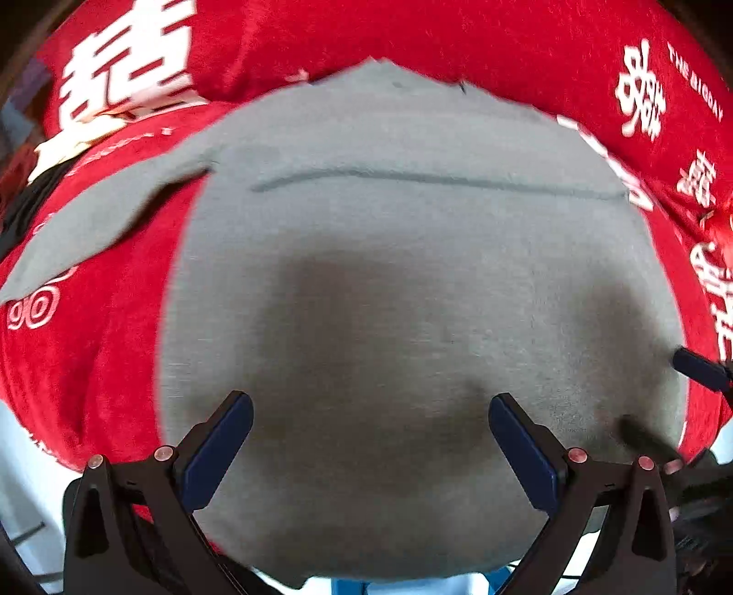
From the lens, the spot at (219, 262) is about 14.5 cm away.
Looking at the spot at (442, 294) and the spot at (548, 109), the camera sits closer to the spot at (442, 294).
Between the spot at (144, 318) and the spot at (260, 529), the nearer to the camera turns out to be the spot at (260, 529).
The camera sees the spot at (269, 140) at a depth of 18.1 cm.
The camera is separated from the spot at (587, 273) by 13.9 cm.
